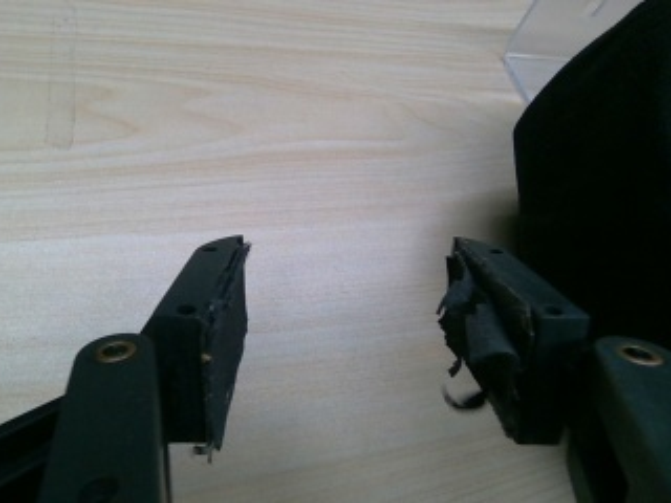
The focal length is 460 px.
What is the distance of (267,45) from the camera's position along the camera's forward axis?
220mm

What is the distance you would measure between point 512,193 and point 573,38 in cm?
13.3

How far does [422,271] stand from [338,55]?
0.405ft

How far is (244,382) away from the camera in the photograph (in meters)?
0.14

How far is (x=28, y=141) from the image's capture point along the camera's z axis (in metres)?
0.16

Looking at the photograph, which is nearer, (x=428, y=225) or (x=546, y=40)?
(x=428, y=225)

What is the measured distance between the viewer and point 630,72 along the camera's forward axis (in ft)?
0.42

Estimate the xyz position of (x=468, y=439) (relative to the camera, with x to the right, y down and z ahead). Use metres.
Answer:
(0.042, 0.060, 0.147)

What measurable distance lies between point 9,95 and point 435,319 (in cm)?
18.2

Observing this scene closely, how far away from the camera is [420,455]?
0.14 metres

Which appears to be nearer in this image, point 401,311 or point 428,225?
point 401,311

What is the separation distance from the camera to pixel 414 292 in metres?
0.17

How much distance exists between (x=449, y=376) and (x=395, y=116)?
0.12m

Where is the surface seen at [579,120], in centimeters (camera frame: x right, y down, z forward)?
(7.4, -4.0, 14.1)

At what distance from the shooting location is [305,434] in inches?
5.30

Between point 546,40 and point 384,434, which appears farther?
point 546,40

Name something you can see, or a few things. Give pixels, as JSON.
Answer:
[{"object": "cap", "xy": [640, 179]}]

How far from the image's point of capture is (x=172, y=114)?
0.18 meters
